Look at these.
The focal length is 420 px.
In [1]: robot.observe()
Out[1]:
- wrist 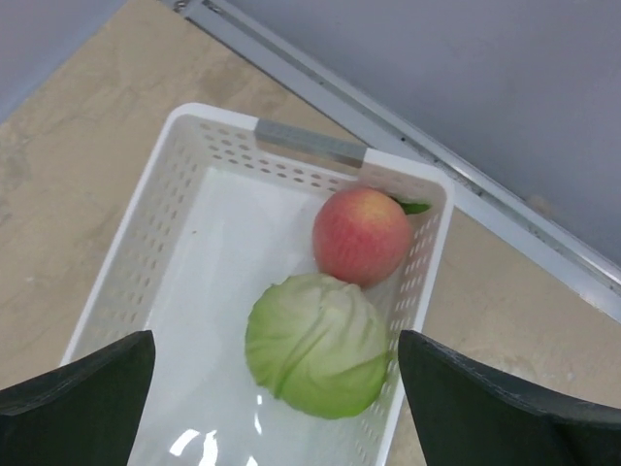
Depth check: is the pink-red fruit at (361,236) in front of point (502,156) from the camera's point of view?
yep
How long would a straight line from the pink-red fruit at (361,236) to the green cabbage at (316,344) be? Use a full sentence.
A string stretched from the pink-red fruit at (361,236) to the green cabbage at (316,344) would measure 0.081m.
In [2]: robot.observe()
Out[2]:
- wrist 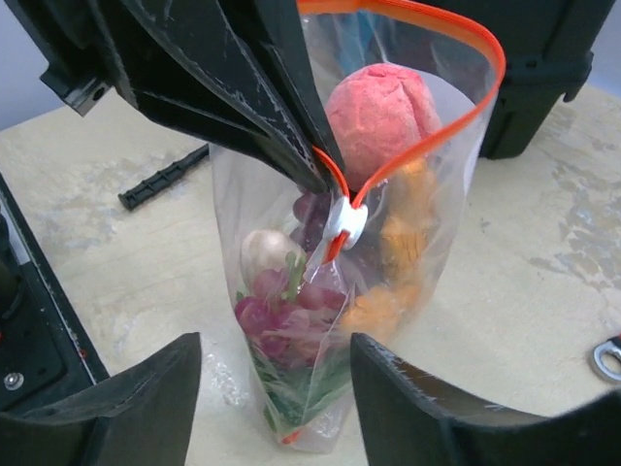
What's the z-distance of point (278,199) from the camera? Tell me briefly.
Point (278,199) is at a depth of 0.194m.
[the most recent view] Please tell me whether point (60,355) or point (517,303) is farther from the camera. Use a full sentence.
Between point (517,303) and point (60,355), the one that lies farther from the camera is point (517,303).
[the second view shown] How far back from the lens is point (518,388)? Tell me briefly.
Point (518,388) sits 0.340m from the camera.
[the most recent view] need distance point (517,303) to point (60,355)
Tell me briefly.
The straight-line distance between point (517,303) and point (60,355) is 0.396m.
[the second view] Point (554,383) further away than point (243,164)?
yep
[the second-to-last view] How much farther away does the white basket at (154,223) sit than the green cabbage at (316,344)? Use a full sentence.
The white basket at (154,223) is more remote from the camera than the green cabbage at (316,344) by 0.071m.
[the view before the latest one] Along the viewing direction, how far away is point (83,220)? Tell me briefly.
In camera coordinates, point (83,220) has a depth of 0.369m.
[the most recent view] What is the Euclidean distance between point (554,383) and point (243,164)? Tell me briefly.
Point (554,383) and point (243,164) sit about 0.305m from each other.
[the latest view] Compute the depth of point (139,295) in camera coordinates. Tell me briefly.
Point (139,295) has a depth from the camera of 0.373m.
